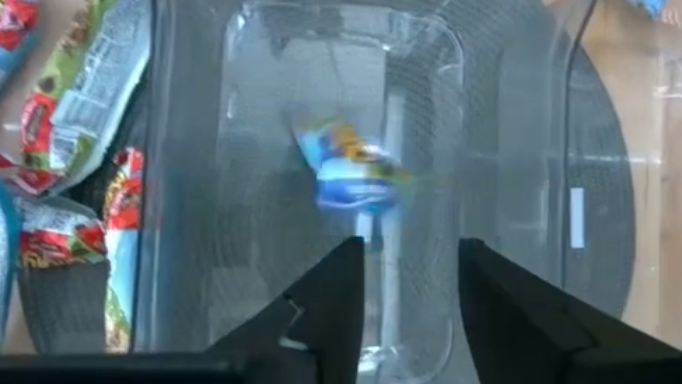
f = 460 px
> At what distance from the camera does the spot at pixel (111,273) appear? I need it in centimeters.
I'd say 23.0 centimeters.
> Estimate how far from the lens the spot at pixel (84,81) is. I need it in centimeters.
24.1 centimeters, roughly.
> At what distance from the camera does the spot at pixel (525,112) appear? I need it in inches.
11.8 inches or so.
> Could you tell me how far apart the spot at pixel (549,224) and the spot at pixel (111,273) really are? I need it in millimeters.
Best guess: 263 millimeters.
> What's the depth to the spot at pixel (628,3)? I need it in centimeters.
About 31.3 centimeters.
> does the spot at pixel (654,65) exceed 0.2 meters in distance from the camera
Yes
